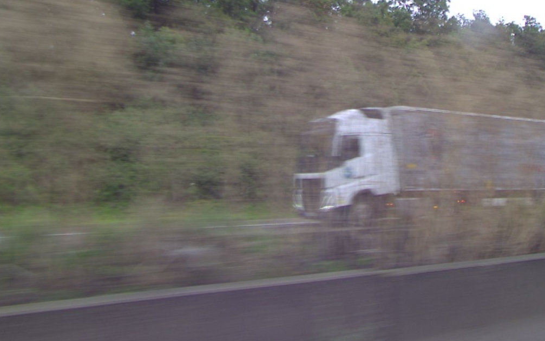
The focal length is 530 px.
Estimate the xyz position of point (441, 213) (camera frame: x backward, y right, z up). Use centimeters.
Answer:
(-426, 138, -34)

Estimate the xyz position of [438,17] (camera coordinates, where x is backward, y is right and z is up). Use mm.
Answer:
(-4700, 1500, 1331)

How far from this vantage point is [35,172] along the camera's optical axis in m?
3.39

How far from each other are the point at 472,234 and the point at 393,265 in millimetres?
718

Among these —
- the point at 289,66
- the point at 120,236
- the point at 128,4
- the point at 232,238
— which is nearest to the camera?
the point at 128,4

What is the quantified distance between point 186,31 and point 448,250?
270 cm

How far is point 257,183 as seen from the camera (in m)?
3.81

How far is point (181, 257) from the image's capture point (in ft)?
11.5

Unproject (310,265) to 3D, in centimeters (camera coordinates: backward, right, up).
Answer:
(-378, 27, -64)

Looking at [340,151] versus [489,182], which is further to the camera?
[489,182]

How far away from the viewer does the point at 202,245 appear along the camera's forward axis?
3.45 metres

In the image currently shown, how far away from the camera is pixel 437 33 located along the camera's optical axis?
487cm

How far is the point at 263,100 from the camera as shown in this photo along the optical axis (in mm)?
3801

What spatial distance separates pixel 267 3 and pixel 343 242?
196cm

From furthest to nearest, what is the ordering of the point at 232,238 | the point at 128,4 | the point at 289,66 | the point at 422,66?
the point at 422,66 > the point at 289,66 > the point at 232,238 > the point at 128,4

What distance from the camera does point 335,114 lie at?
159 inches

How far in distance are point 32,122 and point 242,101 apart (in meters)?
1.31

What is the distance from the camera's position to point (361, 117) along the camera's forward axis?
4.46m

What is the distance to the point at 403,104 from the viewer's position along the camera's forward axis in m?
4.57

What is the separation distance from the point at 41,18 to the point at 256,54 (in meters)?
1.38

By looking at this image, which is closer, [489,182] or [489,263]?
[489,263]

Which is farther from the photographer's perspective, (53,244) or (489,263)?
(489,263)

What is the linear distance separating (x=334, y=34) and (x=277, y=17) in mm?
462
